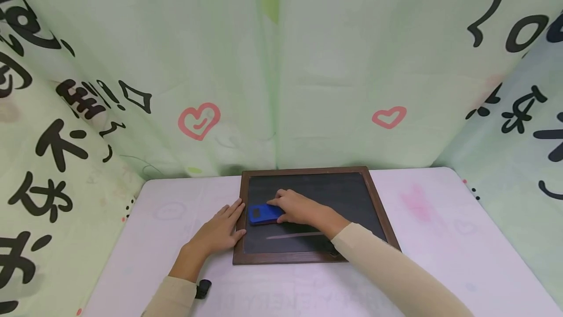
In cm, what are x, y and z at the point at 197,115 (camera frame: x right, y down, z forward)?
(-19.4, -12.0, 54.3)

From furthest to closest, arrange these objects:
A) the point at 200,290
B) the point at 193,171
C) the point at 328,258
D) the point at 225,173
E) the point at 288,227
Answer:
the point at 225,173 > the point at 193,171 > the point at 288,227 > the point at 328,258 > the point at 200,290

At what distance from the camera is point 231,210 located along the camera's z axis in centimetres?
57.5

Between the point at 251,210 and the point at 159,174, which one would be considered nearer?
the point at 251,210

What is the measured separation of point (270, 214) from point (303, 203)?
12.1 centimetres

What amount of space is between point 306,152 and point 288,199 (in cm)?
18.9

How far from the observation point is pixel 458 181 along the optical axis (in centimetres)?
64.5

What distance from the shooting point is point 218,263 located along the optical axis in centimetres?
50.8

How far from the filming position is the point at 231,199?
640 millimetres

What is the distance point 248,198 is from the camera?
623 millimetres

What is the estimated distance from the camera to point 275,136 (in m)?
0.588

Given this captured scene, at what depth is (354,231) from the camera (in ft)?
1.333

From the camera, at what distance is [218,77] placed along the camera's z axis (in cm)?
45.8

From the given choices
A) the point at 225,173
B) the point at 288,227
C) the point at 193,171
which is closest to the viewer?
the point at 288,227

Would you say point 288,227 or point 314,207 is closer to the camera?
point 314,207

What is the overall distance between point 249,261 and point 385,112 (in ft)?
1.744

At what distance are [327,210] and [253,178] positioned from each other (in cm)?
29.2

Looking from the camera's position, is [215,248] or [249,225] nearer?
[215,248]

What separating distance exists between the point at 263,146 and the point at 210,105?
18.8 cm

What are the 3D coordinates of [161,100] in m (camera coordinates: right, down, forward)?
(-0.243, -0.139, 0.463)

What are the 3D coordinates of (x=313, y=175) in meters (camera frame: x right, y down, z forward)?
(0.127, 0.063, 0.688)

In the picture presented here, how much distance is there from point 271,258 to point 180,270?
203 mm

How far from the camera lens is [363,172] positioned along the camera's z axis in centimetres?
67.1
